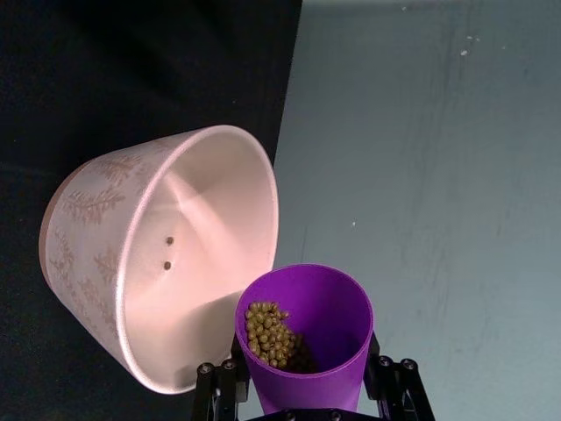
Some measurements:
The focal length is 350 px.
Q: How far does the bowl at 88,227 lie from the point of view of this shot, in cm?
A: 13.5
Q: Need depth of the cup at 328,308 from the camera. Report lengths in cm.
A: 15.5
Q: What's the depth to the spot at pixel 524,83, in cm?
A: 55.4
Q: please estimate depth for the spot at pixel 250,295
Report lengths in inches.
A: 5.9
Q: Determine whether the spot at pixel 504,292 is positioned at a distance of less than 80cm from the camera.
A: Yes
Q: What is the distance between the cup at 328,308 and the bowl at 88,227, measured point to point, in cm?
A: 10.6
